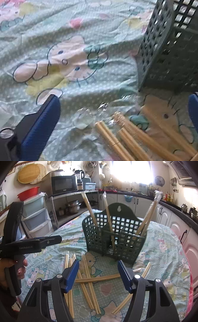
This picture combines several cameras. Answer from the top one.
Need the closer of the dark green lattice utensil holder seen at column 177, row 52 and the point at column 106, row 35 to the camera.
Answer: The dark green lattice utensil holder seen at column 177, row 52 is nearer the lens.
Need the closer of the point at column 89, row 95 and the patterned cartoon-cat cloth seen at column 39, row 28 to the camera.
Answer: The point at column 89, row 95 is nearer the lens.
Need the closer of the point at column 48, row 129 and the point at column 129, row 69 to the camera.
Answer: The point at column 48, row 129 is nearer the lens.
Need the closer of the point at column 122, row 9 and the point at column 29, row 93 to the camera.
Answer: The point at column 29, row 93 is nearer the lens.
